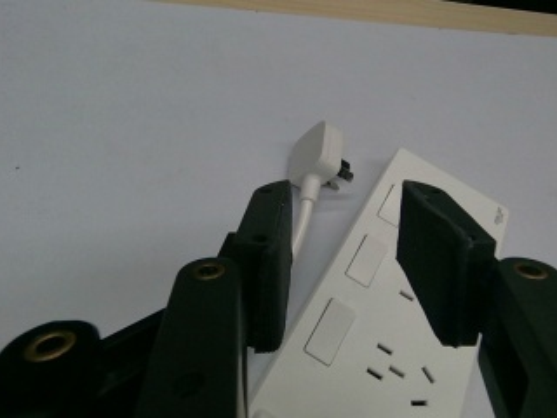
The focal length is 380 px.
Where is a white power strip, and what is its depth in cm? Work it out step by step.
Pixel: (362, 364)
Edge pixels: (322, 279), (470, 366)
Size in the image = sqrt((470 - 322)^2 + (366 - 279)^2) = 172 px
Physical size ≈ 8.4 cm
Depth = focal length * physical size / size in the image = 380 * 8.4 / 172 = 18.6 cm
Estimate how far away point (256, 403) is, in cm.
15.2
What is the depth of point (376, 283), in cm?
19.5
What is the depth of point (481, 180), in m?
0.295
